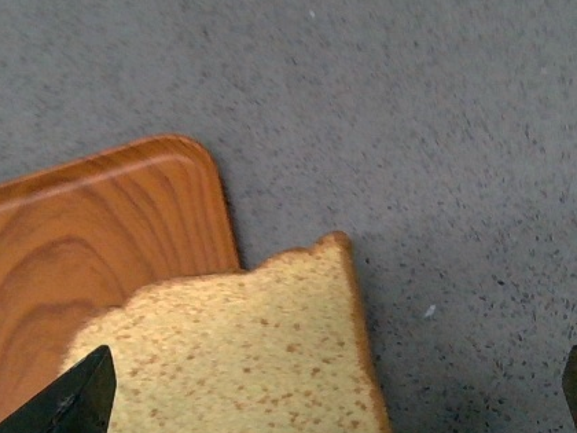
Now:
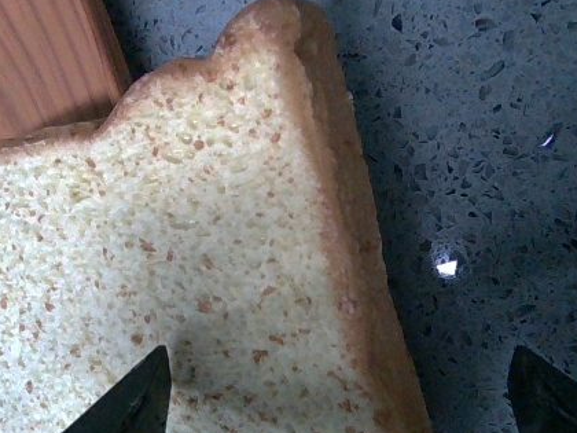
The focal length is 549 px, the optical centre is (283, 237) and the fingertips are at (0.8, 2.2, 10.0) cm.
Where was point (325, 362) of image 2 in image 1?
[348, 369]
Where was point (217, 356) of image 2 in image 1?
[293, 373]
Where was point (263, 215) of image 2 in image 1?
[326, 306]
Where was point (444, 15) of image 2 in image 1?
[386, 260]
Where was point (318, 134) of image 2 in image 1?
[352, 277]
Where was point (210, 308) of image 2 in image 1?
[294, 349]
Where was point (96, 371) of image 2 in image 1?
[212, 393]
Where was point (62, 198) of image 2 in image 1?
[218, 300]
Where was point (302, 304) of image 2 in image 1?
[340, 344]
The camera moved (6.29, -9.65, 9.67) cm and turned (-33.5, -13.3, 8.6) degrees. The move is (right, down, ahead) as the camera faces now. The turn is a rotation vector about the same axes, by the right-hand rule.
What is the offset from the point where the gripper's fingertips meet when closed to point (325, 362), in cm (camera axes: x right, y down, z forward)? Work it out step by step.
Same point in image 1: (348, 369)
Lens distortion: small
With the camera's turn undone = (348, 369) rotated by (33.5, 13.3, -8.6) degrees = (488, 11)
Parallax in y = 11 - 362 = -351 px
Pixels from centre = 11 - 237 = -226 px
Depth = (focal length * move down - pixels from centre * move ahead) / parallax = (549 * (-9.65) - (-226) * 9.67) / (-351) = (-5297.85 - (-2185.42)) / (-351) = -3112.43 / (-351) = 8.9 cm
Right of the camera = (x - centre x) * depth / focal length = (325 - 283) * 8.9 / 549 = 0.7 cm
Down from the camera = (y - centre y) * depth / focal length = (362 - 237) * 8.9 / 549 = 2.0 cm
From the fingertips = (right, down, depth) - fingertips = (0.7, 2.0, 8.9) - (0.8, 2.2, 10.0) = (-0.1, -0.2, -1.1) cm
Between the fingers? yes
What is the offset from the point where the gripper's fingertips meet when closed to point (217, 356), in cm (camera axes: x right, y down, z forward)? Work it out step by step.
Same point in image 1: (293, 373)
Lens distortion: small
With the camera's turn undone = (293, 373) rotated by (33.5, 13.3, -8.6) degrees = (425, 26)
Parallax in y = 26 - 356 = -330 px
Pixels from centre = 26 - 237 = -211 px
Depth = (focal length * move down - pixels from centre * move ahead) / parallax = (549 * (-9.65) - (-211) * 9.67) / (-330) = (-5297.85 - (-2040.37)) / (-330) = -3257.48 / (-330) = 9.9 cm
Right of the camera = (x - centre x) * depth / focal length = (217 - 283) * 9.9 / 549 = -1.2 cm
Down from the camera = (y - centre y) * depth / focal length = (356 - 237) * 9.9 / 549 = 2.1 cm
From the fingertips = (right, down, depth) - fingertips = (-1.2, 2.1, 9.9) - (0.8, 2.2, 10.0) = (-2.0, -0.1, -0.1) cm
Between the fingers? yes
